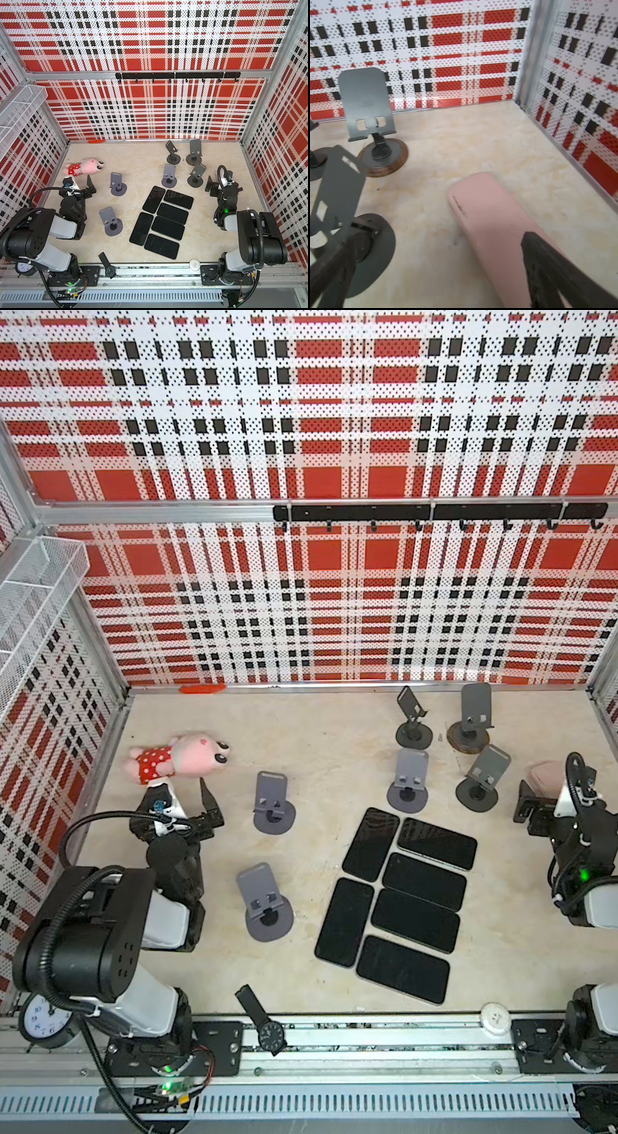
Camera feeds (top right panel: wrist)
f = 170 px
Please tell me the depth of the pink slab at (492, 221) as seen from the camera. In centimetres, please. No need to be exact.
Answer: 19 centimetres.
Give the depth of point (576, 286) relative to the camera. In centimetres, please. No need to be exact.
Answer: 7 centimetres.
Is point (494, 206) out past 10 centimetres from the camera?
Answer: Yes.
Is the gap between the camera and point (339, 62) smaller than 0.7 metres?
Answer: Yes.
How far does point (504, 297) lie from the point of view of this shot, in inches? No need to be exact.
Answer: 6 inches.
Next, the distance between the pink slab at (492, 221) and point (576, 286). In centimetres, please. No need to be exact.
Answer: 13 centimetres.
